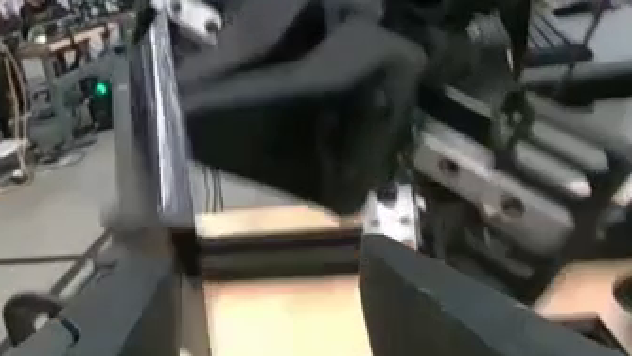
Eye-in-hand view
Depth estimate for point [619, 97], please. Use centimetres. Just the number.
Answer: 97.5
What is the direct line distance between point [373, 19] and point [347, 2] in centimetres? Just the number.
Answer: 1.1
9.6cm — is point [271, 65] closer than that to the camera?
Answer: No.
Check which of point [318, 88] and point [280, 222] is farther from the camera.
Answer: point [280, 222]
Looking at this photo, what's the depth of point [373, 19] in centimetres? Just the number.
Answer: 20.3
